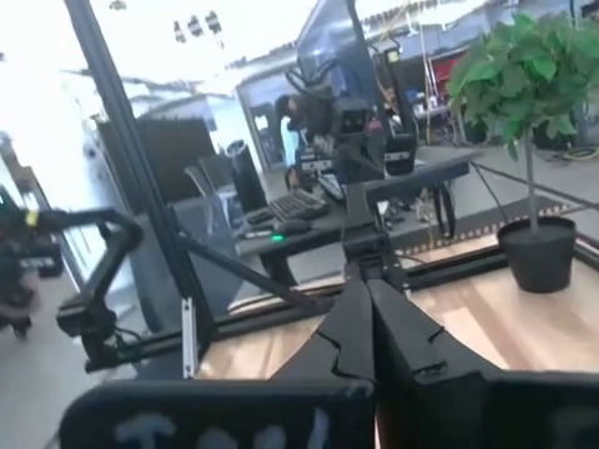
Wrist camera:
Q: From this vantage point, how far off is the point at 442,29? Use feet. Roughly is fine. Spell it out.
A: Thirteen feet.
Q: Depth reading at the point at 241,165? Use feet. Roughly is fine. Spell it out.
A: Seven feet.
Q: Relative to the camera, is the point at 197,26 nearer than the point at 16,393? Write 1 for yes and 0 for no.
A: 0
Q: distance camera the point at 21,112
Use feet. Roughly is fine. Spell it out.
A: Twelve feet.
